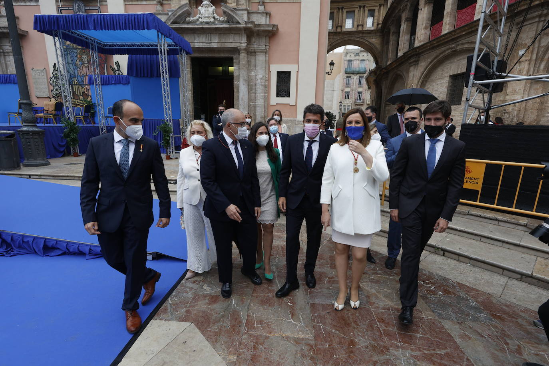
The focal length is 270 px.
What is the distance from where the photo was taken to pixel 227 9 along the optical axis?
11.4 metres

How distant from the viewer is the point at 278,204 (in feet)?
9.69

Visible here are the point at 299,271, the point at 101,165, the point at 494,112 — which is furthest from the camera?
the point at 494,112

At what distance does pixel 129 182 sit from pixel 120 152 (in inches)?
10.6

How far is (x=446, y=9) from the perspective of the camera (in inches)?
594

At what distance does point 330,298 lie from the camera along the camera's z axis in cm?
288

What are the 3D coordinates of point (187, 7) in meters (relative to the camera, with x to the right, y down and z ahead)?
(-3.70, -7.48, 11.70)

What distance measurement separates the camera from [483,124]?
17.6 feet

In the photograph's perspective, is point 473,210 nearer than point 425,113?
No

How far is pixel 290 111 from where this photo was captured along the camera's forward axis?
42.3ft

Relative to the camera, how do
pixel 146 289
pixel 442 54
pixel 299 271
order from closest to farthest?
pixel 146 289 → pixel 299 271 → pixel 442 54

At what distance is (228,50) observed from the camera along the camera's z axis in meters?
12.3

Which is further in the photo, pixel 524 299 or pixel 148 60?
pixel 148 60

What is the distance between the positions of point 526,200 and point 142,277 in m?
6.16

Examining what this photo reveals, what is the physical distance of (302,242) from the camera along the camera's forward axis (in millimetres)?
4266

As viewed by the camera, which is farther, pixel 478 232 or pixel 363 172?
pixel 478 232

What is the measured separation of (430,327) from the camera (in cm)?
247

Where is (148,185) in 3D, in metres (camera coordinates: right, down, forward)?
(-1.14, 0.03, 2.49)

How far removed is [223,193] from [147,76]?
40.5ft

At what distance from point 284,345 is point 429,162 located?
6.62 feet

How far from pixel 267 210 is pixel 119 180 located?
148 centimetres

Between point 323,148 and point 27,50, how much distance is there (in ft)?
60.9

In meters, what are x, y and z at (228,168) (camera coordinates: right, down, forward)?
(-0.45, -0.14, 2.67)
